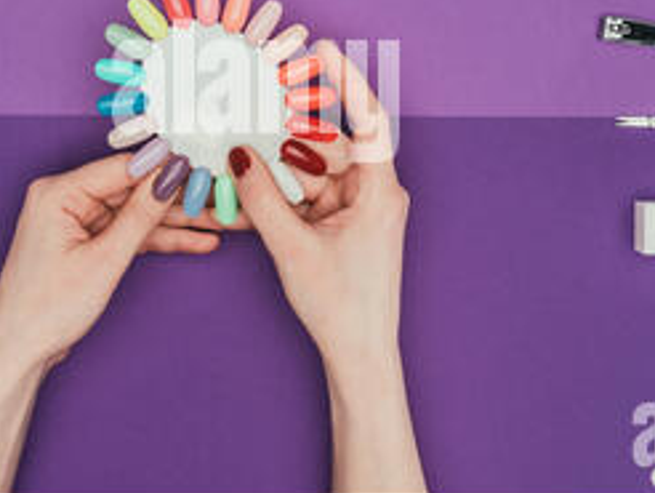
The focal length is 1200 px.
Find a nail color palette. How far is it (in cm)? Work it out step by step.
Pixel: (211, 91)
Edges: (129, 11), (302, 190)
Size in pixels = sqrt((302 - 129)**2 + (190 - 11)**2) = 249 px
True size ~ 11.5 cm
Depth = focal length * true size / size in pixels = 1200 * 11.5 / 249 = 55.4 cm
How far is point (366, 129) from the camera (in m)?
0.553
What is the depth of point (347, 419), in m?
0.547
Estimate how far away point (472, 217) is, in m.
0.575
